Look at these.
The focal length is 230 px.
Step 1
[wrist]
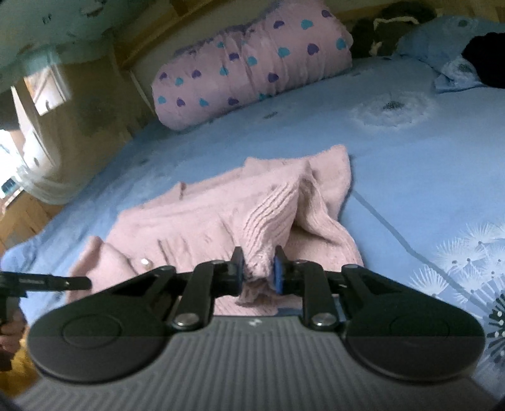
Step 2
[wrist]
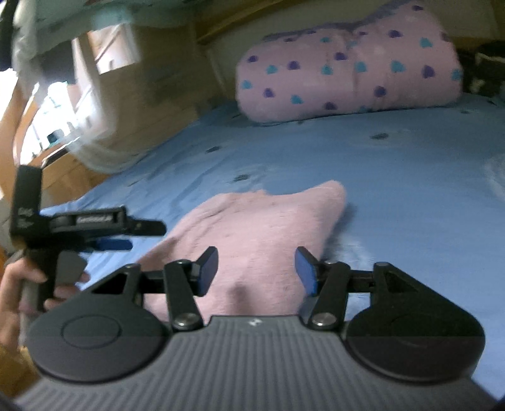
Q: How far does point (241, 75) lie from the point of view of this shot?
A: 830 millimeters
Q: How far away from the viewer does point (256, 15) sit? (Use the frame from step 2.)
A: 1084 millimeters
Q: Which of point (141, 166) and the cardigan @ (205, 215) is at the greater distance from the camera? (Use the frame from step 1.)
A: point (141, 166)
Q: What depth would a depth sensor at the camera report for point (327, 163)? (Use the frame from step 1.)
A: 269 millimeters
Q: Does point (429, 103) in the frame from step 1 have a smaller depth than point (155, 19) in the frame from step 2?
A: yes
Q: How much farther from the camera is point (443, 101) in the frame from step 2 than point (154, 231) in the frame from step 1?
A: 205 millimeters
